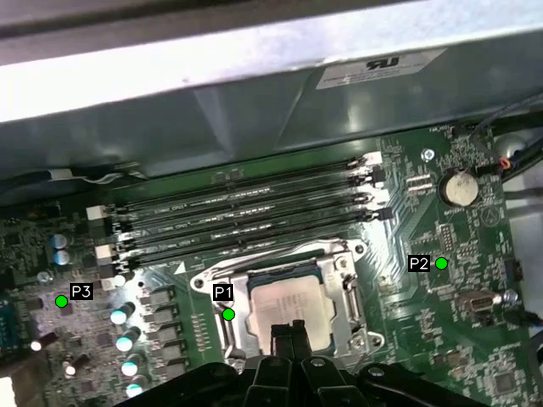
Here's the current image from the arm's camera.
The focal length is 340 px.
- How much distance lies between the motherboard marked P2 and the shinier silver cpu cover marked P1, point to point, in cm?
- 12.9 centimetres
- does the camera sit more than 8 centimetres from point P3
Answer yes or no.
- yes
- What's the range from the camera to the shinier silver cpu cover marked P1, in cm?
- 18.7 centimetres
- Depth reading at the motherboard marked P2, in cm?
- 20.1 centimetres
